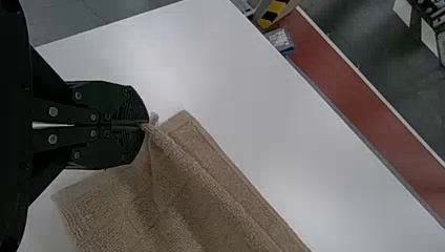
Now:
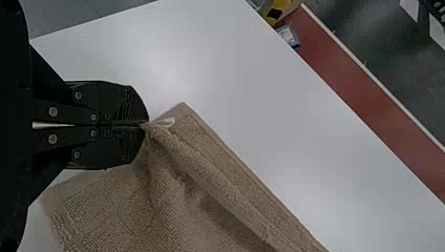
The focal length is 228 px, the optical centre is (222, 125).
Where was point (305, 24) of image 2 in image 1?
[300, 27]
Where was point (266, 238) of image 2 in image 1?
[256, 240]
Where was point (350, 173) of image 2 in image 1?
[337, 178]
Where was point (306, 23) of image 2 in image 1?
[301, 26]
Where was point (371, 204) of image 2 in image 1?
[356, 207]
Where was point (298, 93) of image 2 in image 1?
[290, 101]
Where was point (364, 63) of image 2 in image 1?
[358, 67]
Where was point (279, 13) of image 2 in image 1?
[274, 15]
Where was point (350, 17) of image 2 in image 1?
[344, 21]
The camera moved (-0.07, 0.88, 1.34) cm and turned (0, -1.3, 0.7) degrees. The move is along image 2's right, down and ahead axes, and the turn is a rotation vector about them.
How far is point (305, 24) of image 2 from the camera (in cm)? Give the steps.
In image 1: (300, 27)
Lens distortion: small
Without the rotation = (300, 27) rotated by (0, 1.3, -0.7) degrees = (305, 25)
Disparity in y = 25 - 24 = 1 px, too small to triangulate
Depth ≈ 240.8 cm
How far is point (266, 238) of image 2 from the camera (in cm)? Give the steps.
In image 1: (256, 240)
Lens distortion: small
Without the rotation = (256, 240) rotated by (0, 1.3, -0.7) degrees = (263, 240)
Disparity in x = 263 - 266 = -3 px, too small to triangulate
Depth ≈ 23.3 cm
